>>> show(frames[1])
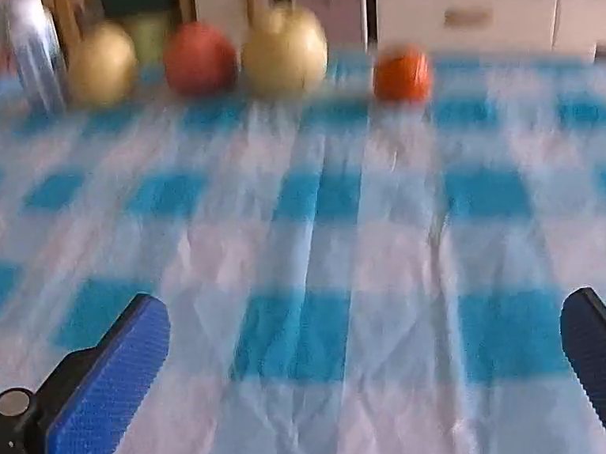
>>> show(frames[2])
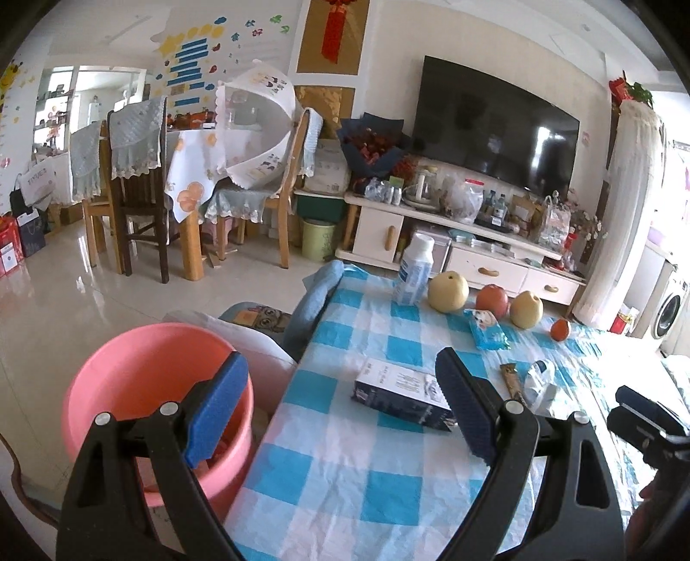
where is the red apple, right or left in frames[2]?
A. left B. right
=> B.
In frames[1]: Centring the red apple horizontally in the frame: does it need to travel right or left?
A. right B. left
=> A.
